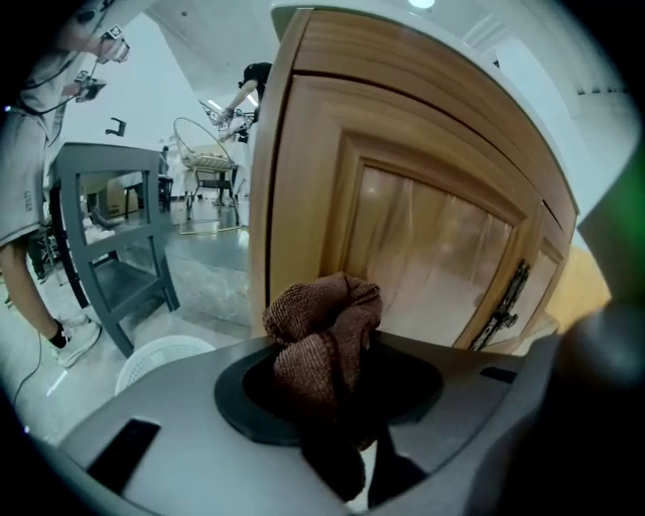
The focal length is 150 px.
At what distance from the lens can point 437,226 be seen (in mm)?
92

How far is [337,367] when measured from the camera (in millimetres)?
72

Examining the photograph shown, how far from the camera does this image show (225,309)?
631 millimetres

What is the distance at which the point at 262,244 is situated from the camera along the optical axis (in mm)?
91

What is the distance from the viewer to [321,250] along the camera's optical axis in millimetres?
96

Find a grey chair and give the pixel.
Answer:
(110,233)

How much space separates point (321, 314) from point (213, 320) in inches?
32.22

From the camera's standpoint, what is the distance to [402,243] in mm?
98

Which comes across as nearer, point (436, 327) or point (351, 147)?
point (351, 147)

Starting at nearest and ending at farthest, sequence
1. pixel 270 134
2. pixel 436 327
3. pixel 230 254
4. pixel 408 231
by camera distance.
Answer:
pixel 270 134 → pixel 408 231 → pixel 436 327 → pixel 230 254

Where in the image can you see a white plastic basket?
(162, 358)

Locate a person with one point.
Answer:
[30,151]

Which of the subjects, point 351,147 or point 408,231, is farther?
point 408,231

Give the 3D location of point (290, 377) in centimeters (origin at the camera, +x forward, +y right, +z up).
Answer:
(6.6, -1.7, -6.2)

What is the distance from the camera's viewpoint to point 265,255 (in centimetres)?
9.4

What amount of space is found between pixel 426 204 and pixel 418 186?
0.013 metres

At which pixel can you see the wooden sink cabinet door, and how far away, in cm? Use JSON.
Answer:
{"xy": [432, 237], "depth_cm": 9.5}

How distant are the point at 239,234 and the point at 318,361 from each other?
110.8 cm

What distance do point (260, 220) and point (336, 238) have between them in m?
0.048

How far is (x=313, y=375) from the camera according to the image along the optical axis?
0.216ft

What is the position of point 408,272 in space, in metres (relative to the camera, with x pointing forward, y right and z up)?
(0.106, 0.064, -0.011)

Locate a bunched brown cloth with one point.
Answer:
[324, 328]
